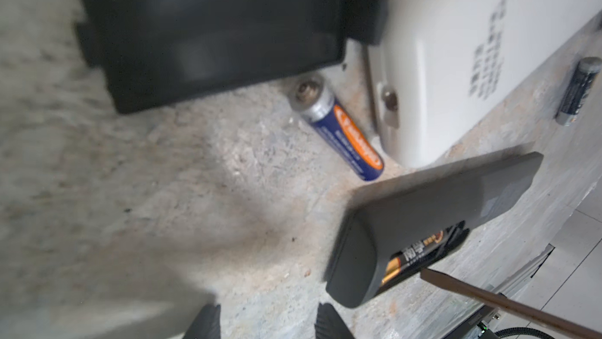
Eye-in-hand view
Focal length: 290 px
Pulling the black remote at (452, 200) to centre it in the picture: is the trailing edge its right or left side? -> right
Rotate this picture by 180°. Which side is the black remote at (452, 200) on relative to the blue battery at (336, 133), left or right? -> left
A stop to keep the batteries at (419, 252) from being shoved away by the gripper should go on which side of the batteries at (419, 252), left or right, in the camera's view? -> right
